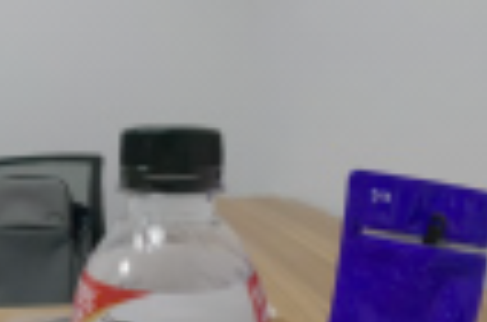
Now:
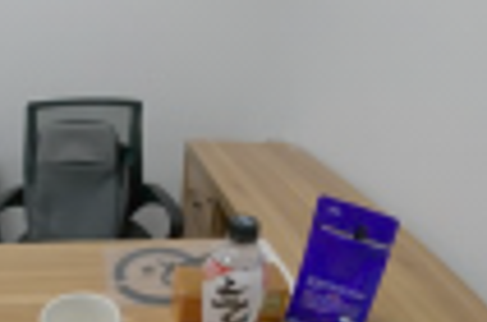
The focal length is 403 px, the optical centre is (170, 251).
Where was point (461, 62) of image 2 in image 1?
[476, 39]
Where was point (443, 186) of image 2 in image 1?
hidden
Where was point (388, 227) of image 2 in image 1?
[481, 212]
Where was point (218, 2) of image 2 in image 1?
[188, 47]
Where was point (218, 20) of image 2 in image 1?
[189, 67]
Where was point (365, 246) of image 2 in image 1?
[444, 254]
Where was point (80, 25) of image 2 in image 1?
[37, 79]
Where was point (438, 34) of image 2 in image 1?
[442, 16]
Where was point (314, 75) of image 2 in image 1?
[302, 111]
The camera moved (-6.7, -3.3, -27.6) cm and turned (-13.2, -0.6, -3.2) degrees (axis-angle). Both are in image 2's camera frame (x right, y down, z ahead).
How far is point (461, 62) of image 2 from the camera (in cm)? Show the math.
Same point in image 1: (476, 39)
Lens distortion: too large to triangulate
Depth ≈ 67.5 cm
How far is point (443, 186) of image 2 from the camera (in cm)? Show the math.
Same point in image 1: hidden, so can't triangulate
Depth ≈ 81.3 cm
